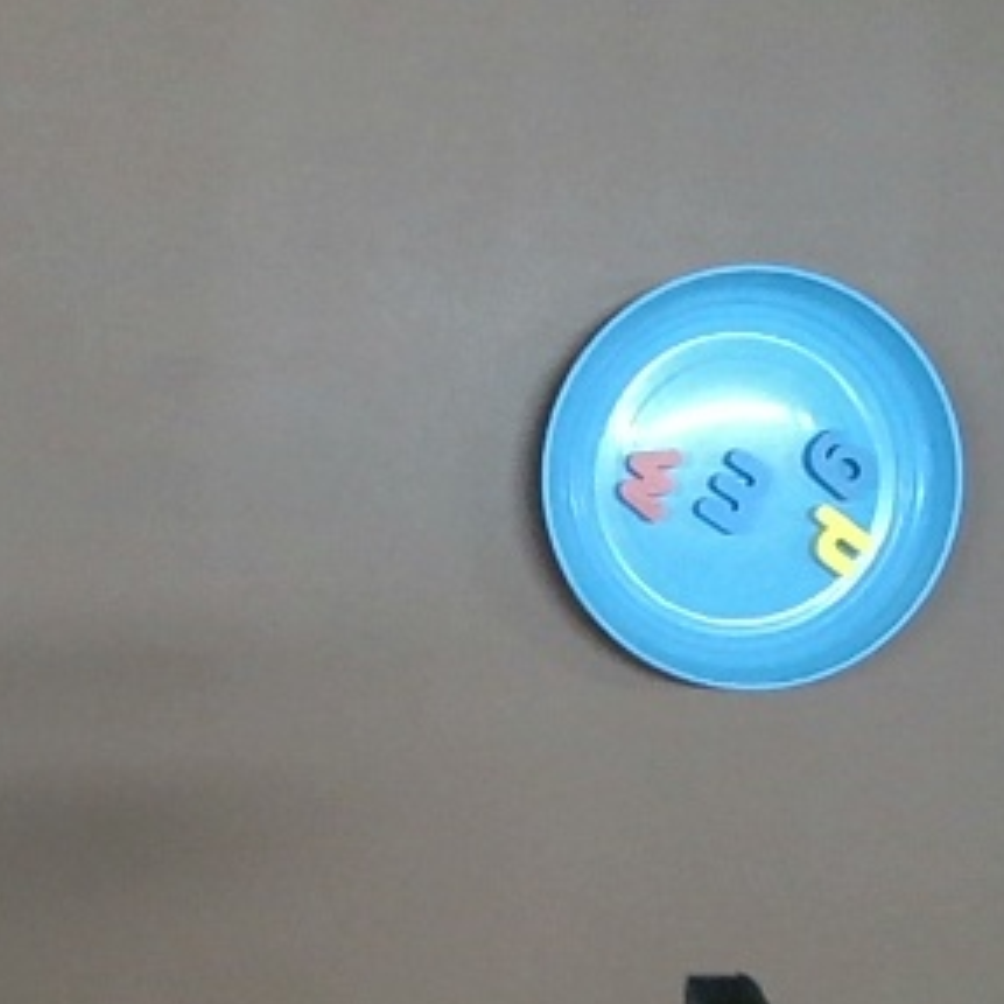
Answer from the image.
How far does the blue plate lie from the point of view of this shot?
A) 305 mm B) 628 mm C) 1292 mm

B

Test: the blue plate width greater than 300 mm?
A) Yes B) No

B

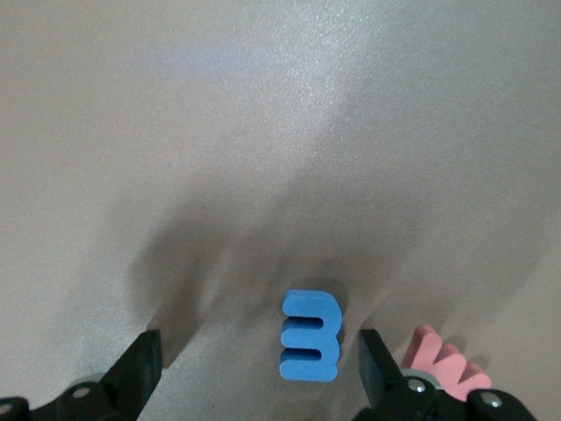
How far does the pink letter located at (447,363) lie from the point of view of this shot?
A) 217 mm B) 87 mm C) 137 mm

C

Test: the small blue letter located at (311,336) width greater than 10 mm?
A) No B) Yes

B

